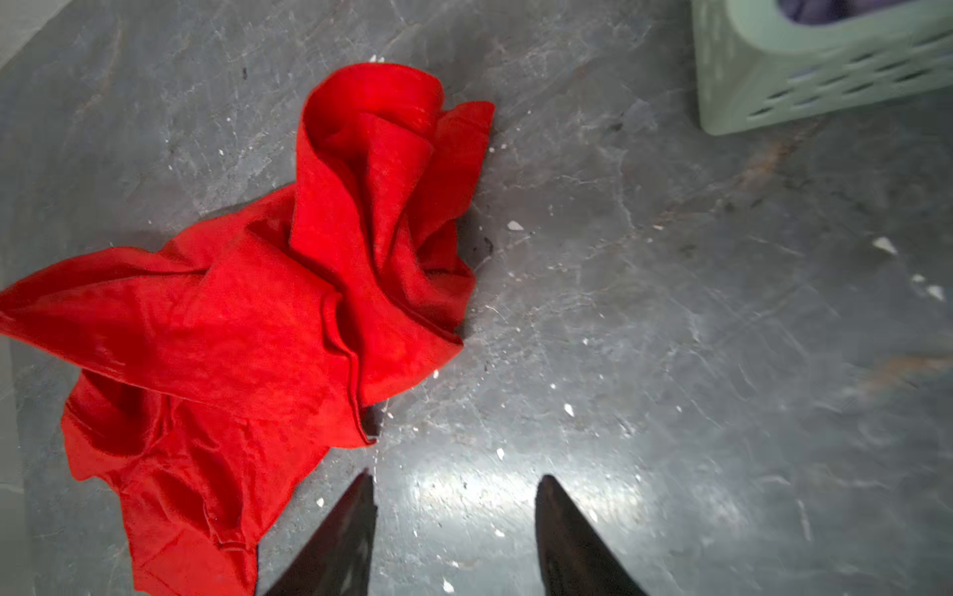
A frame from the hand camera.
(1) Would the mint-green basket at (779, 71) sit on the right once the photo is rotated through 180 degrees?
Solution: no
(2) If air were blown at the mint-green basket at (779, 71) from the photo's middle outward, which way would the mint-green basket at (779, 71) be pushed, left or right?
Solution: right
